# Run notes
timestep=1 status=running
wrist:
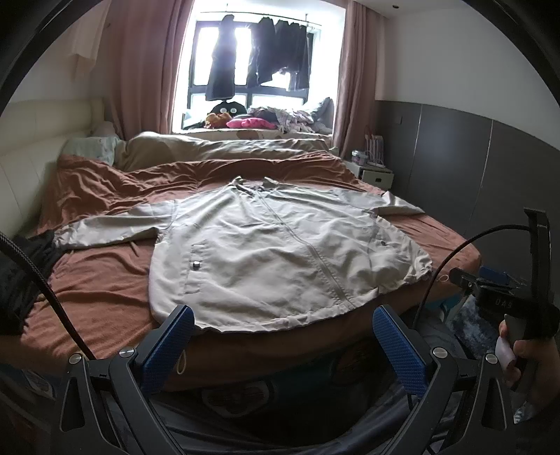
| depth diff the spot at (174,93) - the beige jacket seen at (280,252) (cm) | 79.0 |
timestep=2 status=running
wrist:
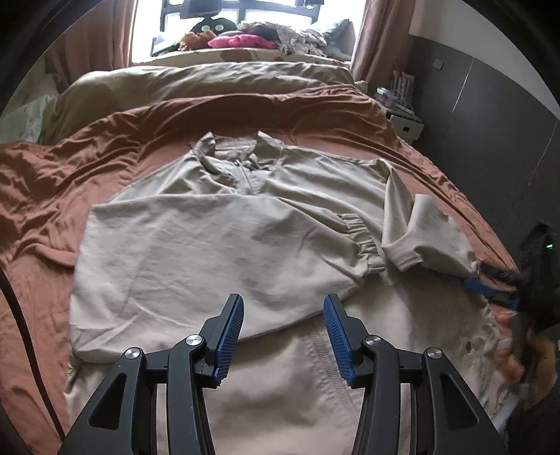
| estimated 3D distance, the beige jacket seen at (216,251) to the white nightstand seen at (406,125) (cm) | 144.1 |
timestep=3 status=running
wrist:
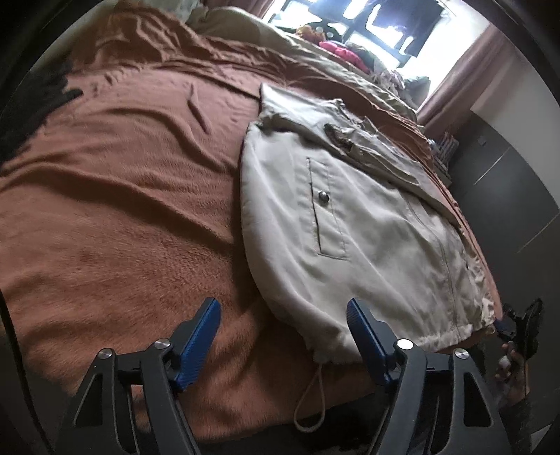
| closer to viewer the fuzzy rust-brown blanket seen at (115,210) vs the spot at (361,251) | fuzzy rust-brown blanket seen at (115,210) |
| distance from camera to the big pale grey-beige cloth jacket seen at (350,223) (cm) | 22.4 |
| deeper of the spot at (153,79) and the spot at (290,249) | spot at (153,79) |
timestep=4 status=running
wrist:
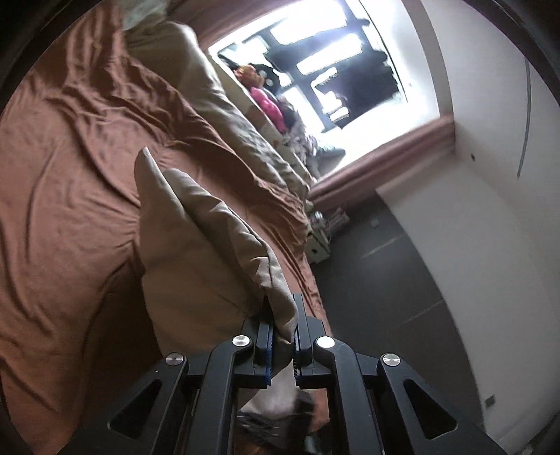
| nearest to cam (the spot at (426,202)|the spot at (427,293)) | spot at (427,293) |
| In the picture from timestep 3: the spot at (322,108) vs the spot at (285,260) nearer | spot at (285,260) |
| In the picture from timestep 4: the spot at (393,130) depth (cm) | 173.7 |
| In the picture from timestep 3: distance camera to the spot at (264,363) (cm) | 11.9 |
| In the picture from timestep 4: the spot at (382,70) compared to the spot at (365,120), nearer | spot at (382,70) |
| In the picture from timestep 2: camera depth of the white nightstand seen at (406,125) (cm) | 108.1 |
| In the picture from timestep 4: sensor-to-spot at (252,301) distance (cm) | 11.3 |
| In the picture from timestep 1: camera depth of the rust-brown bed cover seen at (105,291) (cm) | 28.8 |
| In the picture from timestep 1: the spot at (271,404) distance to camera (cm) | 34.4 |
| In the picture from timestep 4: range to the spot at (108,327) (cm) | 20.3 |
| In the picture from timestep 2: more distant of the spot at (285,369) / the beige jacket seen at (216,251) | beige jacket seen at (216,251) |
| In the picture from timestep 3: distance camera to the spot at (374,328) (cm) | 8.2 |
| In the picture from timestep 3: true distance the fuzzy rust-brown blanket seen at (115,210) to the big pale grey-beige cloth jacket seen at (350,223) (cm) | 22.5 |
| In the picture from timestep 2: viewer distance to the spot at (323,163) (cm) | 43.6 |
